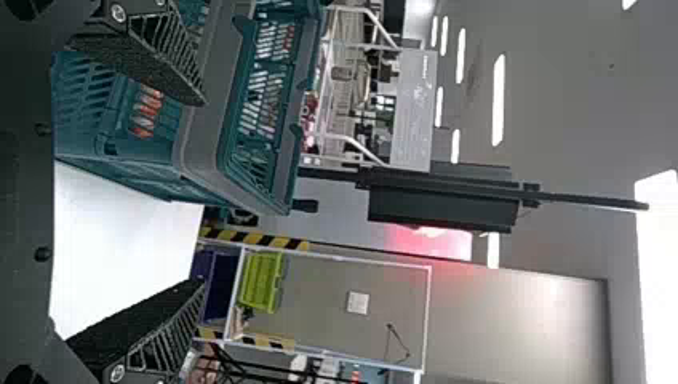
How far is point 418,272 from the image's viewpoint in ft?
7.448

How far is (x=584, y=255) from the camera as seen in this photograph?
2.448m

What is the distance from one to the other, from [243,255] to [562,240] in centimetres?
244.5

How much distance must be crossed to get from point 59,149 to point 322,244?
6.696 feet

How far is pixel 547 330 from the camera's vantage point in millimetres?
2122

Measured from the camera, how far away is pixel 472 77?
20.054 ft

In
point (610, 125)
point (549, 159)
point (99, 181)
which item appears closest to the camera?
point (99, 181)

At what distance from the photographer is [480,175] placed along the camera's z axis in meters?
1.714

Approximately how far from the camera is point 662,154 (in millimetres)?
1887

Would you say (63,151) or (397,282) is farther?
(397,282)

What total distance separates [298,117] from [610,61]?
280.7cm

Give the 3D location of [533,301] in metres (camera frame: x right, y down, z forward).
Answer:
(1.191, 0.700, 2.172)

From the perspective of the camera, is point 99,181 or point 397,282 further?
point 397,282

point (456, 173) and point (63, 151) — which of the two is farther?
point (456, 173)

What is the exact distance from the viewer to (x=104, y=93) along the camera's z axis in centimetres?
40.0

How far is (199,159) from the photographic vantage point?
0.356 metres

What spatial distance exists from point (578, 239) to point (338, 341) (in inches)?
74.71

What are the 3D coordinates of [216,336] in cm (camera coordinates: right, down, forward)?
(-74.9, 85.9, 202.7)

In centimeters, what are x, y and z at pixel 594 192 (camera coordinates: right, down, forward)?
(175.8, 1.6, 242.2)

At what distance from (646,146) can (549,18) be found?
7.324 feet

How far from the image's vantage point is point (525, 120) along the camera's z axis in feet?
12.432

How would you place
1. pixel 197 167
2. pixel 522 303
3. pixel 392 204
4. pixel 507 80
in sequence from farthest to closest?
pixel 507 80 → pixel 522 303 → pixel 392 204 → pixel 197 167

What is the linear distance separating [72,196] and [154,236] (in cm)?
20.5
